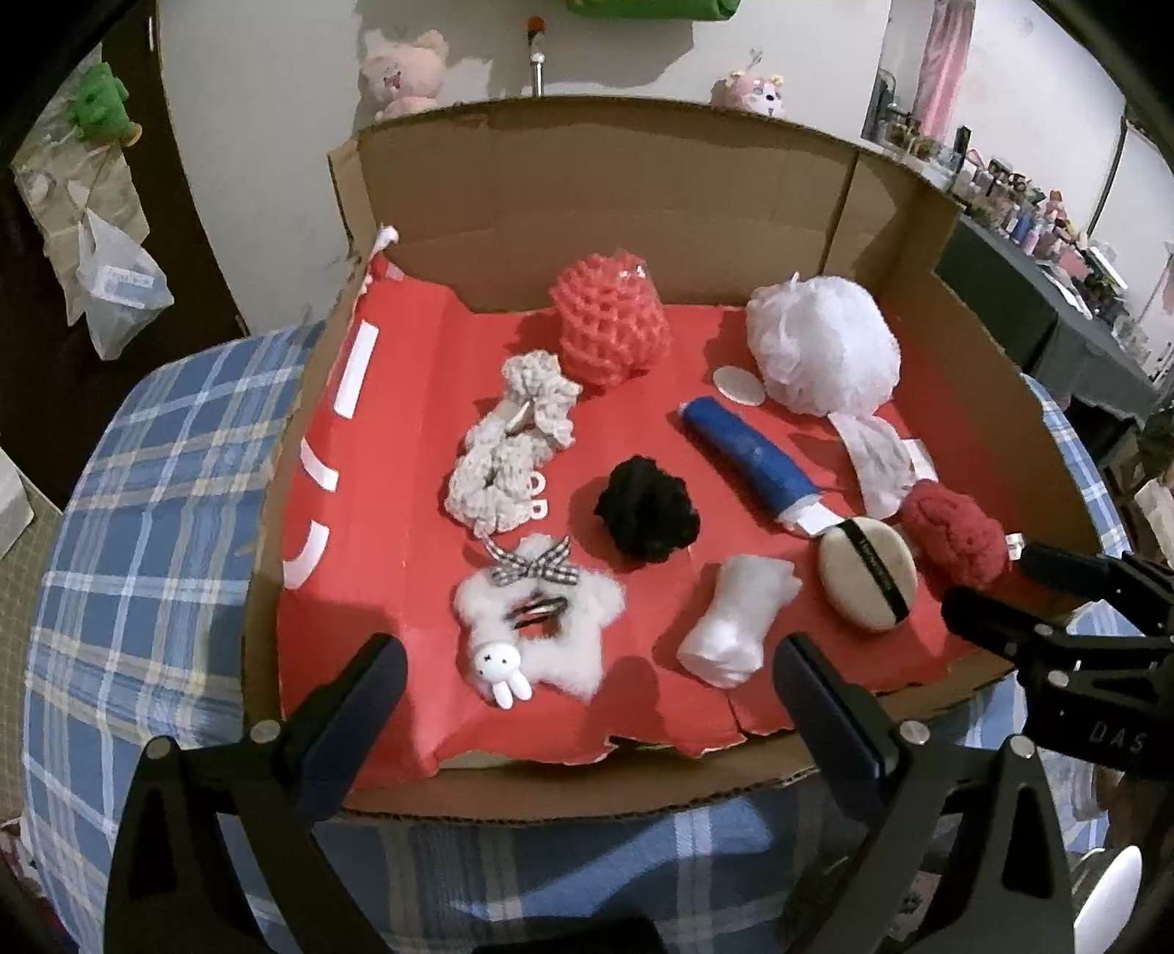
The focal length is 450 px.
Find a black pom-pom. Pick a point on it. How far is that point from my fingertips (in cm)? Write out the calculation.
Where the fingertips would meet: at (586, 626), depth ≈ 13.1 cm
Black pom-pom: at (646, 508), depth ≈ 15.9 cm
Forward = object depth - fingertip depth = 15.9 - 13.1 = 2.8 cm
Right of the fingertips ≈ 2.1 cm
Down from the fingertips ≈ -3.5 cm
Distance = √(forward² + right² + down²) = √(2.8² + 2.1² + (-3.5)²) = 4.9 cm
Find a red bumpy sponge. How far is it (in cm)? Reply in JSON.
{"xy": [609, 306], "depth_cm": 19.2}
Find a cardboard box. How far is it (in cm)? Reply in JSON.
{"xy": [495, 194], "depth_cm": 19.0}
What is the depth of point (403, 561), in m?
0.159
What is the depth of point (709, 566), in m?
0.176
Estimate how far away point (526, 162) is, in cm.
17.7
